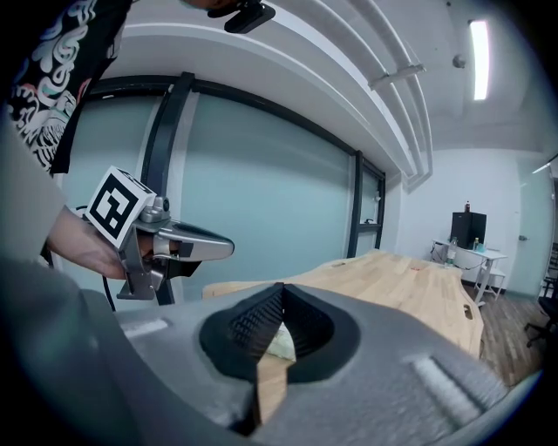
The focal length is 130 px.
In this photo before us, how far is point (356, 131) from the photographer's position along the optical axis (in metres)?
0.983

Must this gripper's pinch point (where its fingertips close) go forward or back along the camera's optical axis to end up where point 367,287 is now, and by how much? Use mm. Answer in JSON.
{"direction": "forward", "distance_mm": 372}

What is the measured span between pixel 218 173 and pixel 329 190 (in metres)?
0.974

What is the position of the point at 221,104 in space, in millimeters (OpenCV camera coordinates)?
(-387, -748, 655)

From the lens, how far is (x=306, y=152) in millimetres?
1035

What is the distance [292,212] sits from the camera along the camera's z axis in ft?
3.345

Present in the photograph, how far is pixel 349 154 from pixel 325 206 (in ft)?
2.429

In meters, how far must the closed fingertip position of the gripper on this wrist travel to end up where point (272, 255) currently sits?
0.886

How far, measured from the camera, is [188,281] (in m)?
0.671

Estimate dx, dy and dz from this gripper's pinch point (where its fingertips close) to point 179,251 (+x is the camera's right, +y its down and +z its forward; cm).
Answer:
(-12.0, -1.3, 3.1)

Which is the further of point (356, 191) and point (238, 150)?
point (356, 191)

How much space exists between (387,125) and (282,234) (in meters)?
1.600

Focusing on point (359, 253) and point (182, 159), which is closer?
point (182, 159)

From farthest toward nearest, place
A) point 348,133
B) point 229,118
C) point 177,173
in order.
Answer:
point 348,133 > point 229,118 > point 177,173

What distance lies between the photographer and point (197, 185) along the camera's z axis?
666 mm

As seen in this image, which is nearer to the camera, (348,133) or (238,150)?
(238,150)

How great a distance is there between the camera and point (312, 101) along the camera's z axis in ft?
2.352

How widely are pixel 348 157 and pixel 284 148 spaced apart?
890 millimetres

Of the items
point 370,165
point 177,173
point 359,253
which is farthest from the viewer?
point 359,253

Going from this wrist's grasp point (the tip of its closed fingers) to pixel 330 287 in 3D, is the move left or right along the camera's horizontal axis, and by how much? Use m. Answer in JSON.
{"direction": "right", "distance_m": 0.204}

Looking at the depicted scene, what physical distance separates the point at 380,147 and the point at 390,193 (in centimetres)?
102.1

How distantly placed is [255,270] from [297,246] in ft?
1.291

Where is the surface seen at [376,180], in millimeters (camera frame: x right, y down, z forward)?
(1544, -623, 1843)

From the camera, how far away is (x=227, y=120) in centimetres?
69.6

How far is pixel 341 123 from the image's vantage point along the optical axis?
35.69 inches

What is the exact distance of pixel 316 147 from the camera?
1.089 meters

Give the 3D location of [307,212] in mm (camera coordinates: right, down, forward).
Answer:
(219, -50, 1101)
